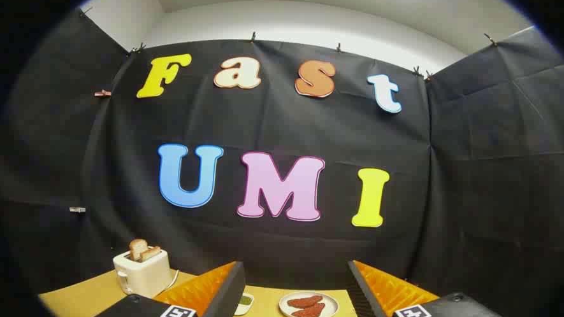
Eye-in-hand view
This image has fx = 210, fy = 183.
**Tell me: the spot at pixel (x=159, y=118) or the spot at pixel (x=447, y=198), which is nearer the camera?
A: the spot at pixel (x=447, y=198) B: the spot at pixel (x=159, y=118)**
A: the spot at pixel (x=447, y=198)

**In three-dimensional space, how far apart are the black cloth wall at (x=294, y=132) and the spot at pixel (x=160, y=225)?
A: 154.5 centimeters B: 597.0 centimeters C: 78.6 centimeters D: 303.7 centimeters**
C: 78.6 centimeters

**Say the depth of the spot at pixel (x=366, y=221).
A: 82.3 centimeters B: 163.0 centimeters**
A: 82.3 centimeters

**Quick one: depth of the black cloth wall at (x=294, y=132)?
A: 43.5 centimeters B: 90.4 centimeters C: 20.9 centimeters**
B: 90.4 centimeters

